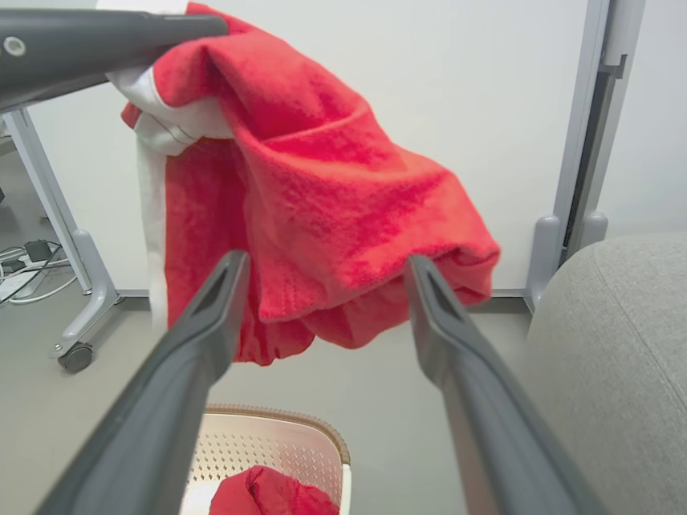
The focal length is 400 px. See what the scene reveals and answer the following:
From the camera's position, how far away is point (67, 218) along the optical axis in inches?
32.53

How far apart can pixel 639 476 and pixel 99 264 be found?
3.249 ft

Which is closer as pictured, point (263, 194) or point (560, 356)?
point (263, 194)

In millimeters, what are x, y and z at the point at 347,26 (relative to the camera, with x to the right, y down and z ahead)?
(7, -349, 577)

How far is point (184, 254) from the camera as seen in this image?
0.155 meters

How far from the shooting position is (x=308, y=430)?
0.494 metres

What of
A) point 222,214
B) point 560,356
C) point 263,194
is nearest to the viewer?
point 263,194

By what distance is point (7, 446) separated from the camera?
66.7 centimetres

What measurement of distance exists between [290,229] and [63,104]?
798 millimetres

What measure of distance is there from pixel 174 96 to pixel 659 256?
18.21 inches

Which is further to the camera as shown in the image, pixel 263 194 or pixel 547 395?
pixel 547 395

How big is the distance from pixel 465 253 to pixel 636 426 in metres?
0.281

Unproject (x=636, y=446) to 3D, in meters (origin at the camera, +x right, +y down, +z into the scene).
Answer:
(0.211, 0.136, 0.284)

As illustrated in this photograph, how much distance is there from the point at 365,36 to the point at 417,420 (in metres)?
0.621

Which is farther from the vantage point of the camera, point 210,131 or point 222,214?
point 222,214

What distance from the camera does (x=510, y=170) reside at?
67.3 cm

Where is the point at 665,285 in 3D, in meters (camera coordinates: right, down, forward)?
(0.291, 0.026, 0.355)

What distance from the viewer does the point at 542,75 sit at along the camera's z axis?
23.15 inches

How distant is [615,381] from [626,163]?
48.3 cm

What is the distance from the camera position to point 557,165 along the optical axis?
66.1 cm

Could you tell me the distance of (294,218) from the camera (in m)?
0.118

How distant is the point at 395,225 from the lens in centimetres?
11.7

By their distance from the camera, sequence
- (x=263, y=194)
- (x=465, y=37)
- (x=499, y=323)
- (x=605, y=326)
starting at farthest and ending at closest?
(x=499, y=323)
(x=465, y=37)
(x=605, y=326)
(x=263, y=194)
